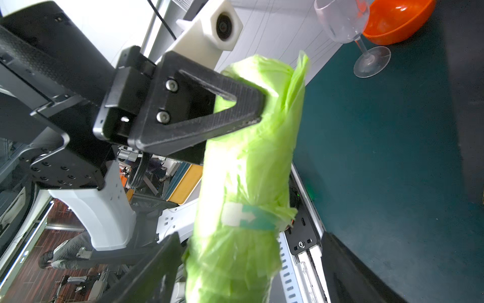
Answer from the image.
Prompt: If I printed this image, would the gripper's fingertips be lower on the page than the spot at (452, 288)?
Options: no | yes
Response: no

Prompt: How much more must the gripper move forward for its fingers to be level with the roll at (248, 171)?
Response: 1.4 cm

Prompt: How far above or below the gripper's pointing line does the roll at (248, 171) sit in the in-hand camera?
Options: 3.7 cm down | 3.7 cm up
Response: 3.7 cm up

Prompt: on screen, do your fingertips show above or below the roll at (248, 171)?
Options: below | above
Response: below

